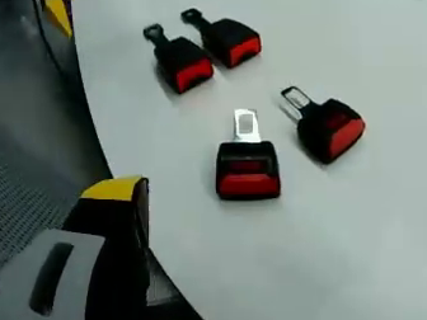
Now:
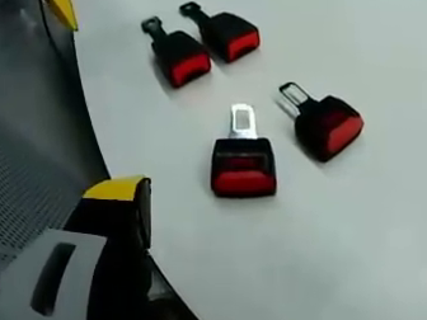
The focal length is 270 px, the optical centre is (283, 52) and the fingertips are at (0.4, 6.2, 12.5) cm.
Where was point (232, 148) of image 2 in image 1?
[236, 152]
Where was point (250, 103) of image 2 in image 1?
[253, 108]
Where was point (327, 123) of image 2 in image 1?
[329, 126]
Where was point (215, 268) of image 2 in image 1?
[220, 270]
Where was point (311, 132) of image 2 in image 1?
[314, 135]
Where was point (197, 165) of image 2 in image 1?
[202, 169]
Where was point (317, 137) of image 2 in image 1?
[319, 140]
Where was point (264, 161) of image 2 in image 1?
[268, 164]
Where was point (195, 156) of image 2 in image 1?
[199, 160]
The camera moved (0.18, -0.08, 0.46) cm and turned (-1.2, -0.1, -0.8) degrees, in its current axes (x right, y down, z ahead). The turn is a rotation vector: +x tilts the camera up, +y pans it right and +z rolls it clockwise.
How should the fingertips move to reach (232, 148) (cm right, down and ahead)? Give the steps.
Same point in image 1: (236, 152)
Lens distortion: small
Without the rotation = (236, 152) rotated by (1.2, 0.1, 0.8) degrees = (235, 145)
Shift in x = 235 - 232 = 3 px, too small to triangulate
Depth by eye ≈ 20.4 cm
Right of the camera ≈ -4.1 cm
Down from the camera ≈ 7.7 cm
From the fingertips = (right, down, depth) - fingertips = (-4.1, 7.7, 20.4) - (0.4, 6.2, 12.5) = (-4.5, 1.5, 7.9) cm
Between the fingers? no
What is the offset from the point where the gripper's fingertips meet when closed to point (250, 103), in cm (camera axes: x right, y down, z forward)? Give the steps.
Same point in image 1: (253, 108)
Lens distortion: small
Without the rotation = (253, 108) rotated by (1.2, 0.1, 0.8) degrees = (253, 102)
Shift in x = 253 - 250 = 3 px, too small to triangulate
Depth by eye ≈ 27.0 cm
Right of the camera = (x - centre x) * depth / focal length = (250 - 283) * 27.0 / 270 = -3.3 cm
Down from the camera = (y - centre y) * depth / focal length = (103 - 52) * 27.0 / 270 = 5.1 cm
From the fingertips = (right, down, depth) - fingertips = (-3.3, 5.1, 27.0) - (0.4, 6.2, 12.5) = (-3.7, -1.1, 14.5) cm
Between the fingers? no
